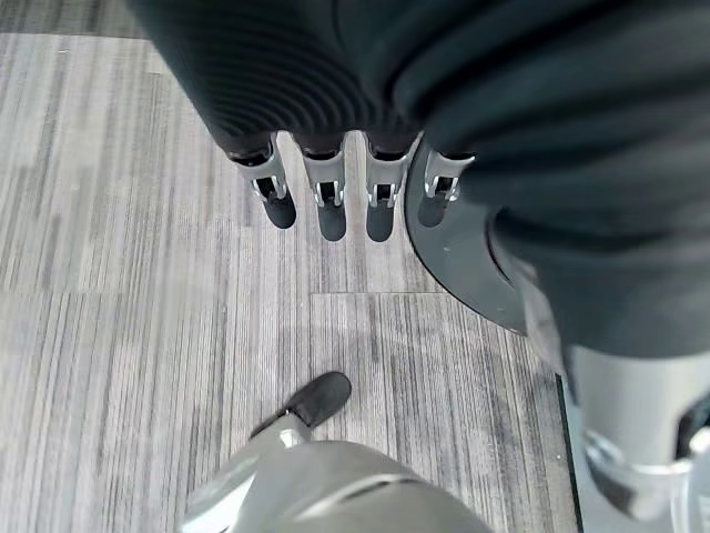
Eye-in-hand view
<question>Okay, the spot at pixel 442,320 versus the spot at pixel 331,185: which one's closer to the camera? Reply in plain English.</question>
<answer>Of the spot at pixel 442,320 and the spot at pixel 331,185, the one in front from the camera's view is the spot at pixel 331,185.</answer>
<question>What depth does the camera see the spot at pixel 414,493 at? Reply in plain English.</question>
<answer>In camera coordinates, the spot at pixel 414,493 has a depth of 14.1 centimetres.</answer>
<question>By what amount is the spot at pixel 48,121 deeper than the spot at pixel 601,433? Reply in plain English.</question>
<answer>The camera's distance to the spot at pixel 48,121 is greater than its distance to the spot at pixel 601,433 by 52.1 centimetres.</answer>
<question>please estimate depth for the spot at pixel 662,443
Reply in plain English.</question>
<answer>The z-distance from the camera to the spot at pixel 662,443 is 10.6 centimetres.</answer>
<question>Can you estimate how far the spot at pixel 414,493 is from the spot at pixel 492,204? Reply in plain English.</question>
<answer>The vector from the spot at pixel 492,204 to the spot at pixel 414,493 has a length of 11.6 centimetres.</answer>
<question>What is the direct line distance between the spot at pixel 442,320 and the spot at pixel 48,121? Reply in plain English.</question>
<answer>The real-world distance between the spot at pixel 442,320 and the spot at pixel 48,121 is approximately 81.8 centimetres.</answer>
